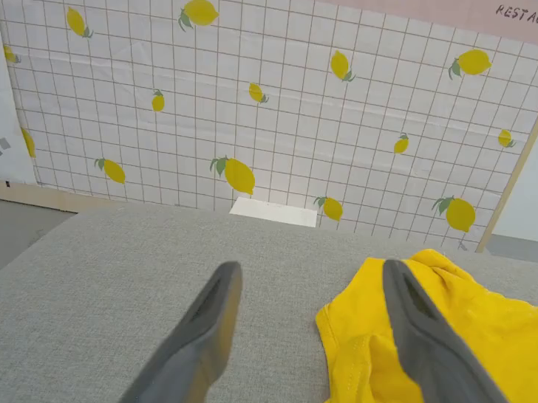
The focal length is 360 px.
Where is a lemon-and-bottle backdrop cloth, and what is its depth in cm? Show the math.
Location: (344, 109)
Endpoints: (21, 121), (535, 121)
Apparent size = 535 − 21 = 514 px
True size ≈ 125.2 cm
Depth = focal length × true size / apparent size = 360 × 125.2 / 514 = 87.7 cm
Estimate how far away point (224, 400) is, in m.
0.232
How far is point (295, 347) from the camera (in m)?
0.274
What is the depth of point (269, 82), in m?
0.805
